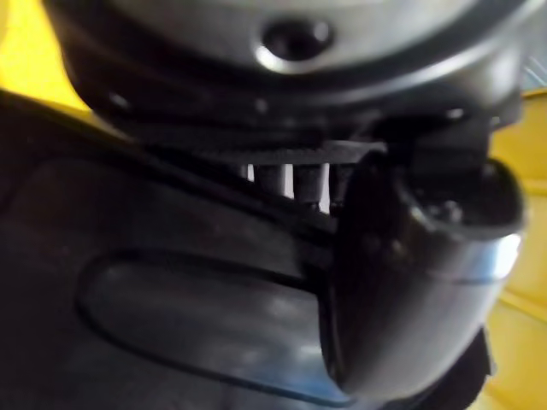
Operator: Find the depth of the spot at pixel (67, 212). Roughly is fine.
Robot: 0.08 metres
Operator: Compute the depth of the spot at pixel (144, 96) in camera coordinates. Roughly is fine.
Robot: 0.05 metres
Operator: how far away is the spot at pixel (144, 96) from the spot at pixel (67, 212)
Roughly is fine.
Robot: 0.06 metres
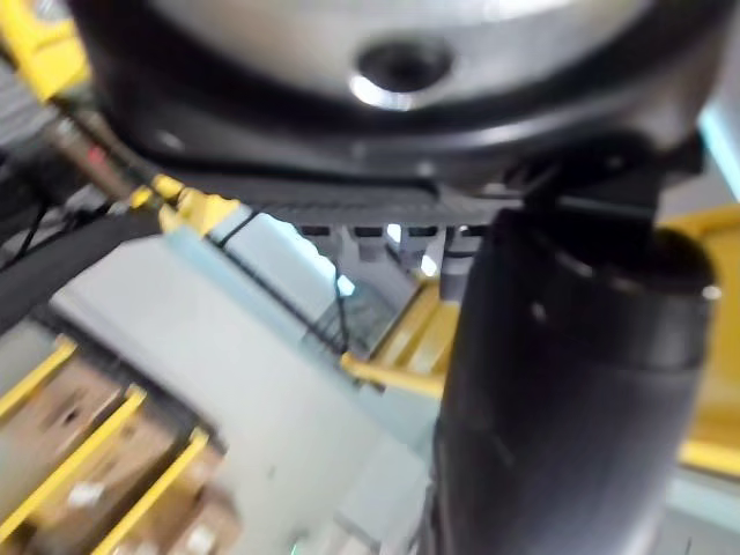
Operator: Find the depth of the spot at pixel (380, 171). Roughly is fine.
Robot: 0.05 metres
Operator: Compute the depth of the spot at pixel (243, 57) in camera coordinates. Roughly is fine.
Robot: 0.04 metres
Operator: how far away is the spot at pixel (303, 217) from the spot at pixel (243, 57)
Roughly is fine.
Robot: 0.03 metres
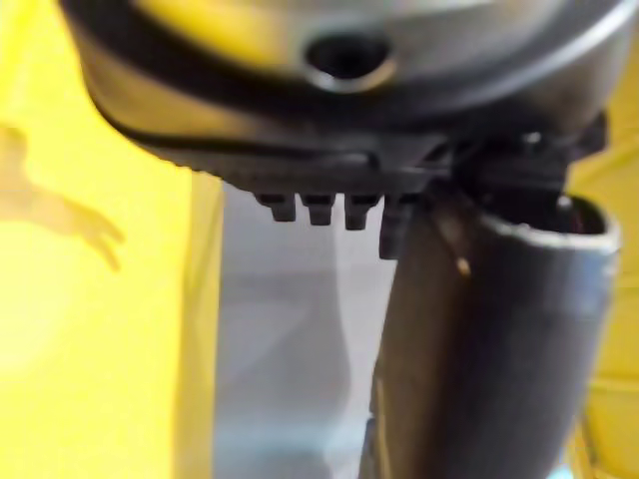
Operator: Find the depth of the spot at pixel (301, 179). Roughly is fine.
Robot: 0.06 metres
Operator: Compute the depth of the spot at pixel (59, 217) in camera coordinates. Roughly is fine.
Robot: 0.12 metres
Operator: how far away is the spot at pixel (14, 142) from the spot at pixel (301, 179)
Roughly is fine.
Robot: 0.12 metres
